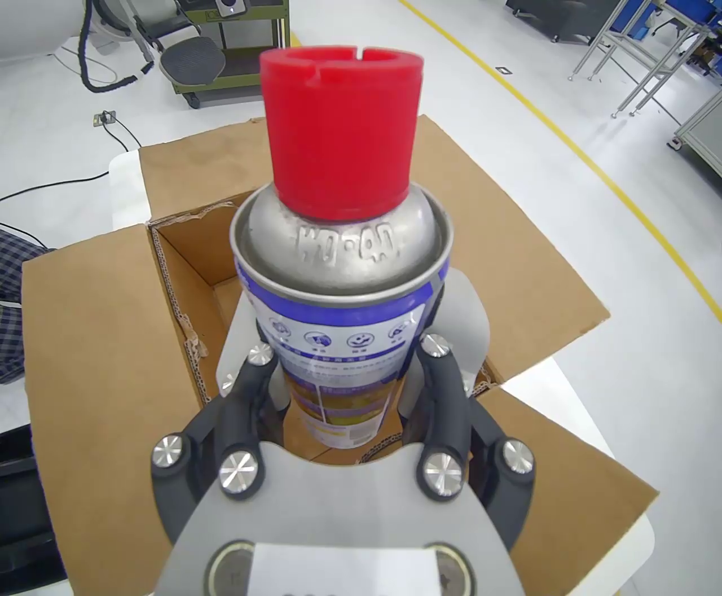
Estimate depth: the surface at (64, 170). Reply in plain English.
About 109.3 cm from the camera.
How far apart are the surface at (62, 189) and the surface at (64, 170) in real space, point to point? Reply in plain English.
Close to 11.9 cm.
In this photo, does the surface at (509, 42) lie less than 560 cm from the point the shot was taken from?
yes
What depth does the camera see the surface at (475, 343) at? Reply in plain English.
Its depth is about 9.0 cm.
